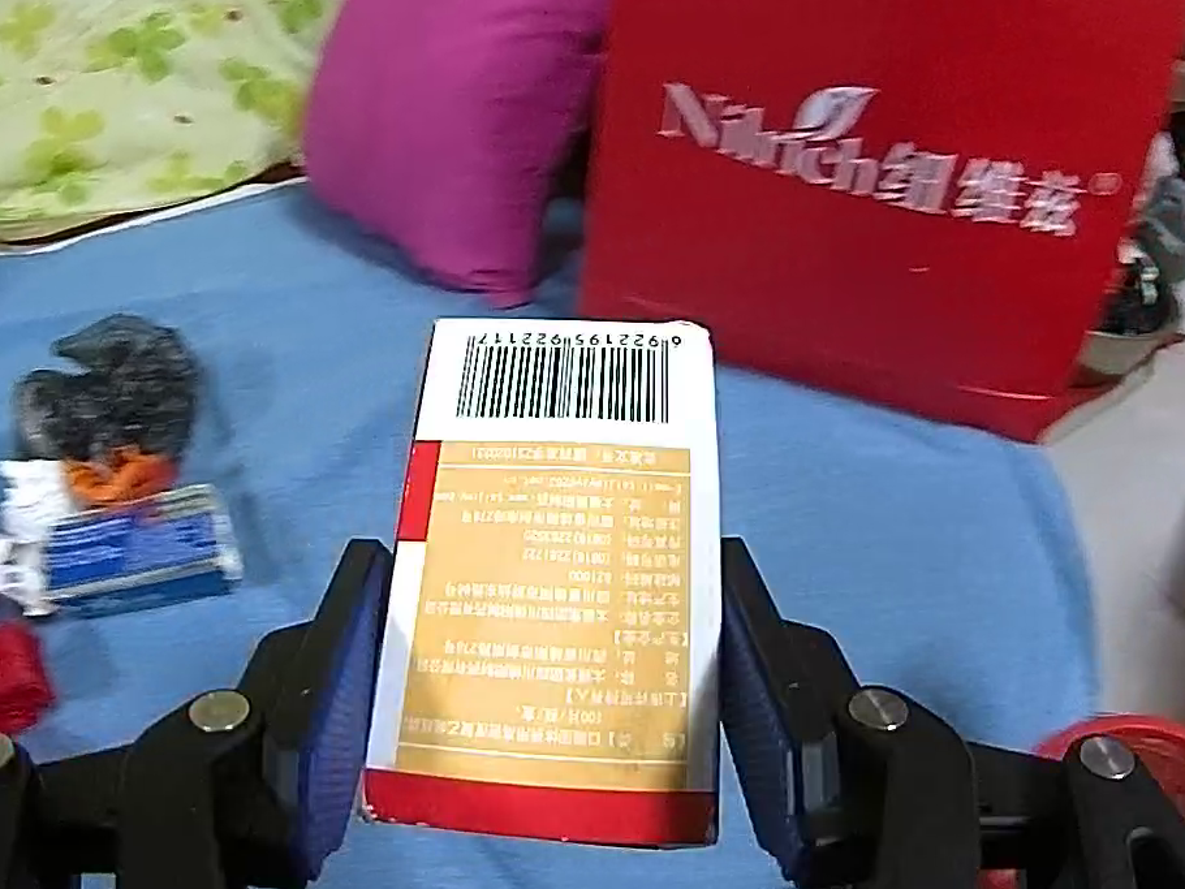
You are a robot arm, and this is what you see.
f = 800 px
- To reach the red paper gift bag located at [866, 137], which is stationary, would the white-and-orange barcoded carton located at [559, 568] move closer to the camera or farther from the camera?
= farther
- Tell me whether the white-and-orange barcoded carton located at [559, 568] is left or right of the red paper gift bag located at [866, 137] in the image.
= left
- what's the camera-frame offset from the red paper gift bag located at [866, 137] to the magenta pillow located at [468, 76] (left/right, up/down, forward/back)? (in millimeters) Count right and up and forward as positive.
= -225, 85, 163
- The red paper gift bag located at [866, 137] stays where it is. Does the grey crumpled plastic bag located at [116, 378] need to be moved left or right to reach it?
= right
